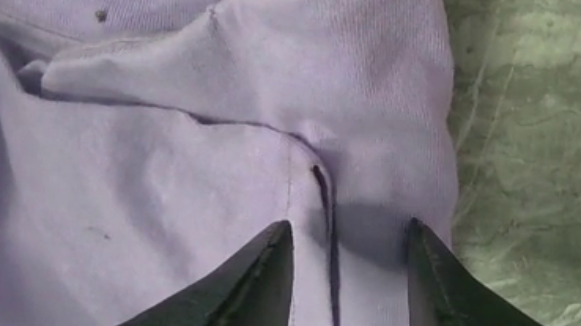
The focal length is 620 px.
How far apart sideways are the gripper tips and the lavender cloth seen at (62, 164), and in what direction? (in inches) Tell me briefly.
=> It comes to 3 in to the left.
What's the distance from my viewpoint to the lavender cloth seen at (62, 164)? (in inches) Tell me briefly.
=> It's roughly 7 in from the lens.
